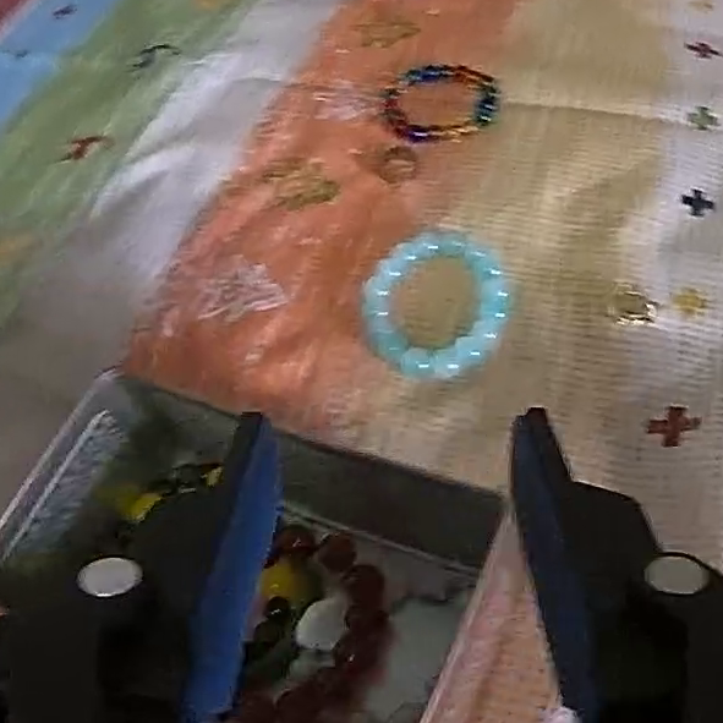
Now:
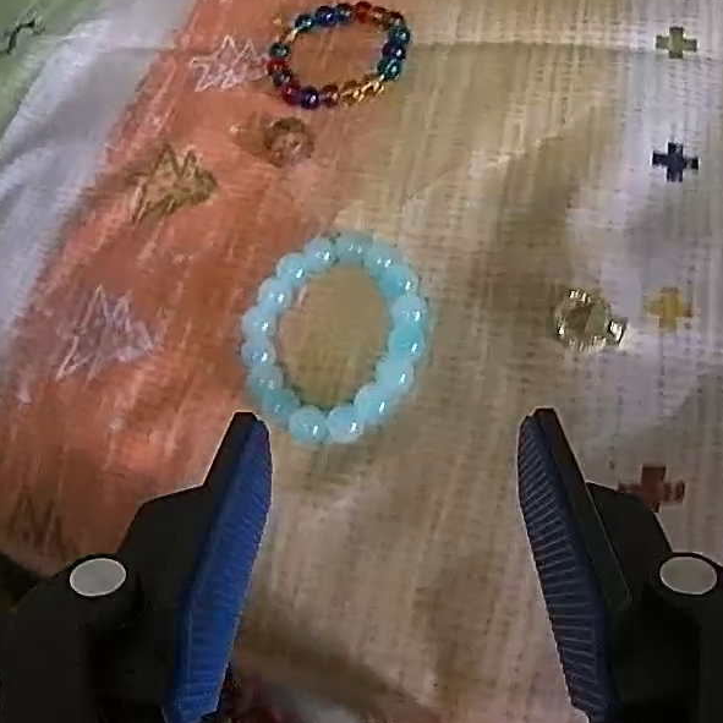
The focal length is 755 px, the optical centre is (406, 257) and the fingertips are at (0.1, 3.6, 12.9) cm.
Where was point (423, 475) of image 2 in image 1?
[504, 404]
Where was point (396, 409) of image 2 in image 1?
[486, 356]
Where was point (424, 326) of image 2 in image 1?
[507, 301]
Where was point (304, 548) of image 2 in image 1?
[409, 450]
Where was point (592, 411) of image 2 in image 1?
[633, 367]
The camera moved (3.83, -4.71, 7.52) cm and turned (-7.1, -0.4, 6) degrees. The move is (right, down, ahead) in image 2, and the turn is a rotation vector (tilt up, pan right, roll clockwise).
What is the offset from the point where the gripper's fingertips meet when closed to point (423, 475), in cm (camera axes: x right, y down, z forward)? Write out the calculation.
In image 1: (504, 404)
Lens distortion: small
Corrected for the turn = (504, 404) rotated by (7.1, 0.4, -6) degrees = (518, 298)
Shift in y = 298 - 475 = -177 px
Pixels from centre = 298 - 257 = 41 px
Depth = (focal length · move down - pixels from centre · move ahead) / shift = (755 · (-4.71) - 41 · 7.52) / (-177) = (-3556.05 - 308.32) / (-177) = -3864.37 / (-177) = 21.8 cm
Right of the camera ≈ 0.5 cm
Down from the camera ≈ 6.5 cm
From the fingertips = (right, down, depth) - fingertips = (0.5, 6.5, 21.8) - (0.1, 3.6, 12.9) = (0.4, 2.9, 8.9) cm
Between the fingers? no
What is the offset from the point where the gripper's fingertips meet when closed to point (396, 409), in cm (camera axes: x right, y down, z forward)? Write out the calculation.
In image 1: (486, 356)
Lens distortion: small
Corrected for the turn = (486, 356) rotated by (7.1, 0.4, -6) degrees = (496, 253)
Shift in y = 253 - 409 = -156 px
Pixels from centre = 253 - 257 = -4 px
Depth = (focal length · move down - pixels from centre · move ahead) / shift = (755 · (-4.71) - (-4) · 7.52) / (-156) = (-3556.05 - (-30.08)) / (-156) = -3525.97 / (-156) = 22.6 cm
Right of the camera = (x - centre x) · depth / focal length = (396 - 406) · 22.6 / 755 = -0.3 cm
Down from the camera = (y - centre y) · depth / focal length = (409 - 257) · 22.6 / 755 = 4.5 cm
From the fingertips = (right, down, depth) - fingertips = (-0.3, 4.5, 22.6) - (0.1, 3.6, 12.9) = (-0.4, 0.9, 9.7) cm
Between the fingers? no
